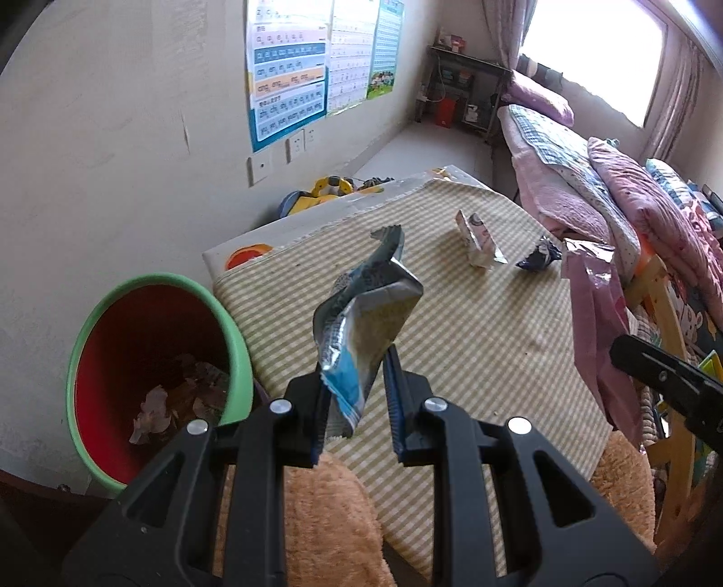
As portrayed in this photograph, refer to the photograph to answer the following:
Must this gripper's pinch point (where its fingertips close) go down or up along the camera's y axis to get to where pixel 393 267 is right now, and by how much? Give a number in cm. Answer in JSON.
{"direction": "up", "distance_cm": 4.1}

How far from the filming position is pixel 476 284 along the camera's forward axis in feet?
1.112

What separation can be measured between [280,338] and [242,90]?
22.89 inches

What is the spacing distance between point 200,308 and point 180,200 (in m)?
0.366

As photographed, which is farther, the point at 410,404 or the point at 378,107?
the point at 378,107

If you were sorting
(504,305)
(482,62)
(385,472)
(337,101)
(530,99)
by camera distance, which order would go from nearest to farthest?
1. (385,472)
2. (504,305)
3. (337,101)
4. (530,99)
5. (482,62)

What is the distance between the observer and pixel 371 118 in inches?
49.79

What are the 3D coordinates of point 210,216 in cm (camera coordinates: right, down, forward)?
(-36.2, -16.5, 59.0)

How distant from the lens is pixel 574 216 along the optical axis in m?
0.435

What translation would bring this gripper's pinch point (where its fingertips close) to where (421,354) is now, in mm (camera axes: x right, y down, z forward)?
(62, 37, 141)

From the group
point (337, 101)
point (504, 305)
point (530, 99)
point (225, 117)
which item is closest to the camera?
point (504, 305)

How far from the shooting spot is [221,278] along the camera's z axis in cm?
30.4

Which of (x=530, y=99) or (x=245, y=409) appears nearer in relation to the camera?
(x=245, y=409)

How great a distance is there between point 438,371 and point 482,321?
9.0 centimetres

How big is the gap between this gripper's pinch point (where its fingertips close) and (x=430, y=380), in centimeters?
15.3

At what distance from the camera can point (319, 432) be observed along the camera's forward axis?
73mm

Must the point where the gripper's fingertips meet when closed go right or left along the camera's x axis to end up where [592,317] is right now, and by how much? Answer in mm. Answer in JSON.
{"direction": "right", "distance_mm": 126}

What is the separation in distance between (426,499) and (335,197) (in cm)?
82.2

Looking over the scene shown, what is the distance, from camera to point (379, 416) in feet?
0.746

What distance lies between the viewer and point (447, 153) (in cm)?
169.1

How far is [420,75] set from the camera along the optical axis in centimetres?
173.9

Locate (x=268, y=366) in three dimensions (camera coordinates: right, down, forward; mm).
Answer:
(-87, 78, 246)

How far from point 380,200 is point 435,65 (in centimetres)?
228.6

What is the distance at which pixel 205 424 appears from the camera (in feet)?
0.218

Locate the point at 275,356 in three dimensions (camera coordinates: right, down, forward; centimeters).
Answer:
(-8.2, 7.0, 25.4)

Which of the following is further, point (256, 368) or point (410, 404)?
point (256, 368)

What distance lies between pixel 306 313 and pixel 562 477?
10.63 inches
